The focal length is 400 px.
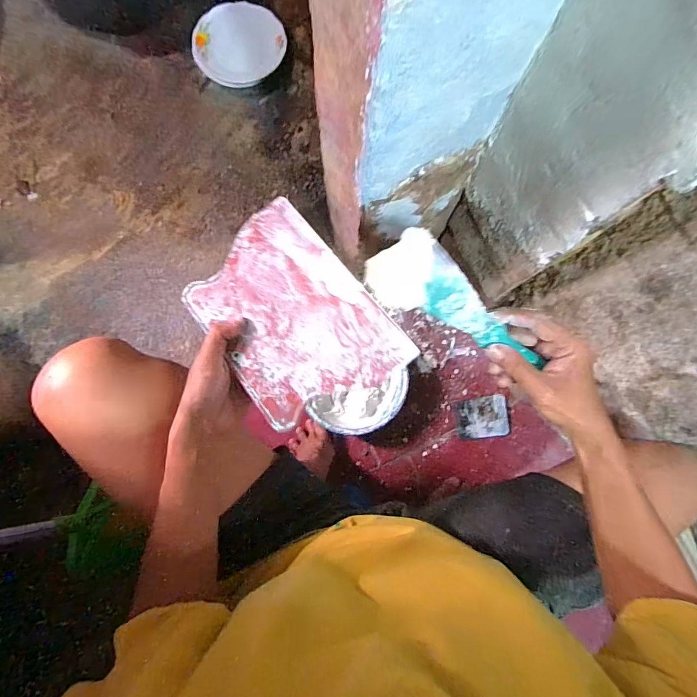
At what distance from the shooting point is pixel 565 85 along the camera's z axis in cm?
38.5

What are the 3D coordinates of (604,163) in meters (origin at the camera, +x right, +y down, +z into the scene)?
(0.242, -0.174, 0.388)

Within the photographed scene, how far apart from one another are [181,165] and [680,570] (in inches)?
42.41

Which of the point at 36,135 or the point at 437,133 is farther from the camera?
the point at 36,135

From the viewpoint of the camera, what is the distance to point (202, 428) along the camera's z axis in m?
0.364

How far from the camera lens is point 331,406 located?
0.774m

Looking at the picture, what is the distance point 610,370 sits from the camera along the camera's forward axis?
1.917 feet

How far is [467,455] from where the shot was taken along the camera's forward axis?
2.553 feet

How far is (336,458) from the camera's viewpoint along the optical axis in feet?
2.531

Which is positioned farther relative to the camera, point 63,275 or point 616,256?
point 63,275

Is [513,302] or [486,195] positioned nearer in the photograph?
[486,195]

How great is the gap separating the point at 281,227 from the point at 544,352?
27.3 cm

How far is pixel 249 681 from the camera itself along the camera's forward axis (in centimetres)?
29.0

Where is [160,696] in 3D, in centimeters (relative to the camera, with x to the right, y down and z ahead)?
(-12.5, 23.2, 26.0)

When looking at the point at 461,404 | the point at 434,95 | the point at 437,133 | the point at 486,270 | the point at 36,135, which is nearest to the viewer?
the point at 434,95

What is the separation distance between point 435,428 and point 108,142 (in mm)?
978

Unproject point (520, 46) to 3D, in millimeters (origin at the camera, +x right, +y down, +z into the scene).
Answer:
(157, -276, 378)

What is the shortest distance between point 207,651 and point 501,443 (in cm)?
64.0

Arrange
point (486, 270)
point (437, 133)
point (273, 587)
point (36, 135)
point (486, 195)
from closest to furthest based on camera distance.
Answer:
point (273, 587)
point (437, 133)
point (486, 195)
point (486, 270)
point (36, 135)

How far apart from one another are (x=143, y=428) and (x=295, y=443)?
1.316 ft

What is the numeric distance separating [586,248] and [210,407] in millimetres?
495

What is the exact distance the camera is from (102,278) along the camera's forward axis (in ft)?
2.734

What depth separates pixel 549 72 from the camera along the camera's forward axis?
0.393 m
